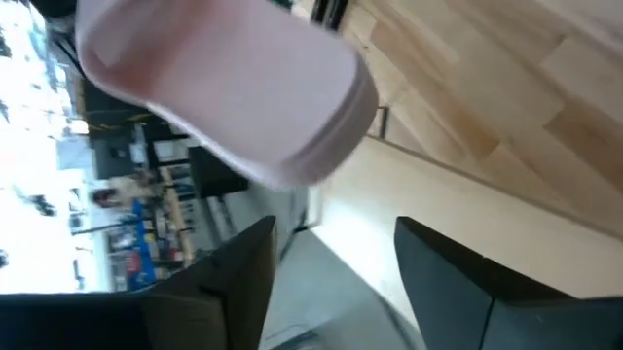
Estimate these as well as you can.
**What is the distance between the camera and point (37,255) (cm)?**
Around 371.7 centimetres.

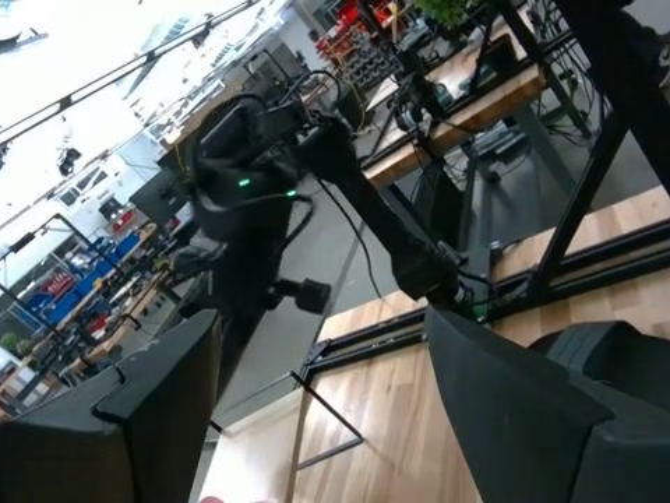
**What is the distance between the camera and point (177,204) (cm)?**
Around 446.2 centimetres.

